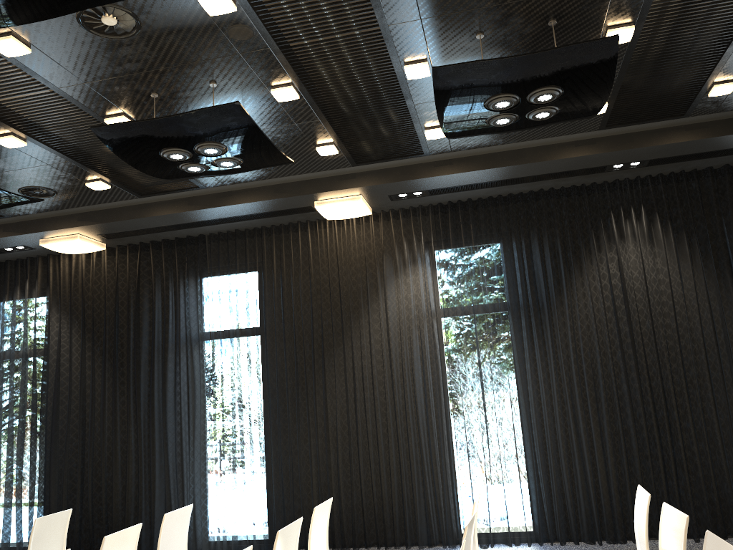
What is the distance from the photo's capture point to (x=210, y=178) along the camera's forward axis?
6110 millimetres

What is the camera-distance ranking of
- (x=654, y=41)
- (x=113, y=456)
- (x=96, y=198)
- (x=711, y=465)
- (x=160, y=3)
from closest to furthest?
(x=160, y=3)
(x=654, y=41)
(x=711, y=465)
(x=96, y=198)
(x=113, y=456)

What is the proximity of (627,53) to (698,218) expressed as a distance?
8.42ft

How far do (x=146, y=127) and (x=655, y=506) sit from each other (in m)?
5.38

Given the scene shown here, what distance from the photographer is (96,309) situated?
7.44m

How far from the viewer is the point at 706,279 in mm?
6155

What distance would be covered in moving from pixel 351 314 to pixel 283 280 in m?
0.88

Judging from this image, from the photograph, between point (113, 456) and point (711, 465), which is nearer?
point (711, 465)

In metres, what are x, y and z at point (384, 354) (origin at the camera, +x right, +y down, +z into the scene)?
(0.18, 0.82, 6.58)

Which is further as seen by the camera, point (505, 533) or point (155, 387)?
point (155, 387)

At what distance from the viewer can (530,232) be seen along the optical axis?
6598 mm

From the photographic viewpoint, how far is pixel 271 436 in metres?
6.64

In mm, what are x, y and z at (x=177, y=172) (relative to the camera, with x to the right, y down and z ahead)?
(-1434, -781, 4825)

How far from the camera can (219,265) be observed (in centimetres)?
717

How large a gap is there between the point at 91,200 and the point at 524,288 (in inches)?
177

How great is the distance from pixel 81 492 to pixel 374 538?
3296 mm

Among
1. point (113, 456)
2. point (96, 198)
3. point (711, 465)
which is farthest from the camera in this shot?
point (113, 456)

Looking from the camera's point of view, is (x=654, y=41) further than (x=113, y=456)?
No

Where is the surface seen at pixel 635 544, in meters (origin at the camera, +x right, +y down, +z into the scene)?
(2.47, 2.48, 5.84)

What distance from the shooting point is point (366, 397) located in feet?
21.3

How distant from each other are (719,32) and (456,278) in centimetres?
321

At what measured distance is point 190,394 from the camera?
22.8 feet

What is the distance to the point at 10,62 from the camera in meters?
4.05
